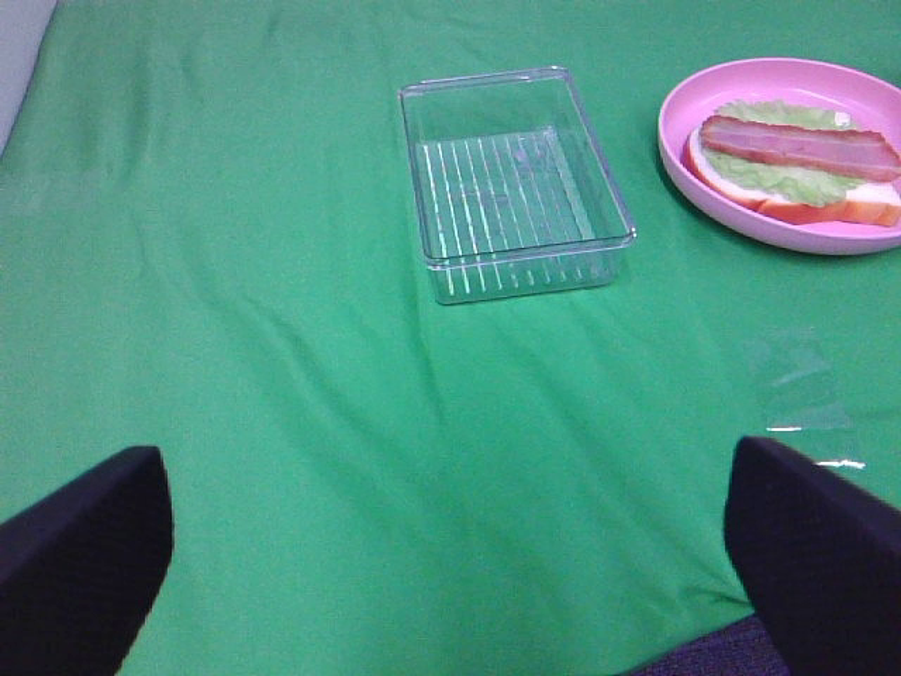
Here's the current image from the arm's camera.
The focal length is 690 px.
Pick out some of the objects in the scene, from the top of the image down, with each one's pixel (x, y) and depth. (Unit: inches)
pink plate: [873, 103], 21.6 in
bacon strip: [867, 155], 19.5 in
green lettuce leaf: [815, 188], 18.8 in
wire dish rack: [515, 193], 20.6 in
bread slice: [867, 203], 18.6 in

